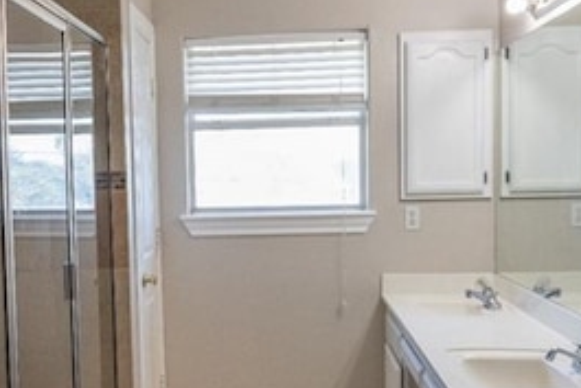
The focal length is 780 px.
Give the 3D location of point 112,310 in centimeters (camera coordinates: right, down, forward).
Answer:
(-79, 52, 335)

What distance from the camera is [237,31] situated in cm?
399

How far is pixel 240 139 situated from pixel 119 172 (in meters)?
0.87

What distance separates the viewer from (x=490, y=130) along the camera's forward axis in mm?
4022

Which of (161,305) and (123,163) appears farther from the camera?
(161,305)

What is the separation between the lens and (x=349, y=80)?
4048 mm

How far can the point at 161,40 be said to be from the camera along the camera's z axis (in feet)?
13.1

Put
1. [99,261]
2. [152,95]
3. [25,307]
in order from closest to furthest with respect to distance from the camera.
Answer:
[25,307]
[99,261]
[152,95]

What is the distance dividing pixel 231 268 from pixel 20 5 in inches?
75.8

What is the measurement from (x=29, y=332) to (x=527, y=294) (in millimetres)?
2150

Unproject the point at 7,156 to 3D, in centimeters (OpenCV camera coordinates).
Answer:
(-86, -11, 228)

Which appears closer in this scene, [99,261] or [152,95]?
[99,261]

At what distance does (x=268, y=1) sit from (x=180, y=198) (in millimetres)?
1085

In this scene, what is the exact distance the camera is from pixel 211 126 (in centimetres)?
402

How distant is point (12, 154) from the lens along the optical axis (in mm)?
2311

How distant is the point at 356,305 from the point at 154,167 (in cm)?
125

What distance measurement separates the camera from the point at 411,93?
13.2 ft

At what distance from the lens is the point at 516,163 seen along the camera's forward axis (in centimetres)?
369

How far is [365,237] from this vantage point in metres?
4.02

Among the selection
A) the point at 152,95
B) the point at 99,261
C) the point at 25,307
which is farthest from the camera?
the point at 152,95

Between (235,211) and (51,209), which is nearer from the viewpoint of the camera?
(51,209)

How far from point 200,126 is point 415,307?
140 cm

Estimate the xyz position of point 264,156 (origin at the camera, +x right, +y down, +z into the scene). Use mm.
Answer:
(-148, -187, 4036)
